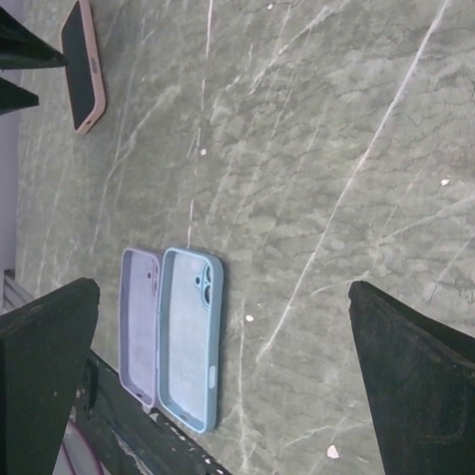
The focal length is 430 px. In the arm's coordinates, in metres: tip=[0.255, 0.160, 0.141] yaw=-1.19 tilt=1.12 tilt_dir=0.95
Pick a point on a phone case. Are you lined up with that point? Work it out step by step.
Phone case: pixel (141, 260)
Where the gripper would land if lowered vertically: (407, 266)
Error right in the picture ~ -0.280 m
Error up in the picture ~ -0.012 m
Picture right, in the arm's axes = (cos(yaw), sin(yaw)) = (cos(-1.19), sin(-1.19)) = (0.372, -0.928)
Picture up, in the arm's axes = (-sin(yaw), cos(yaw)) = (0.928, 0.372)
Move = error right * picture right + error up * picture up = -0.280 * (0.372, -0.928) + (-0.012) * (0.928, 0.372) = (-0.115, 0.255) m
Target = tip + move = (0.255, 0.160) + (-0.115, 0.255) = (0.140, 0.415) m
Length of the move = sqrt((-0.115)**2 + 0.255**2) = 0.280 m
Lined up (within 0.02 m)? 0.280 >= 0.02, so no
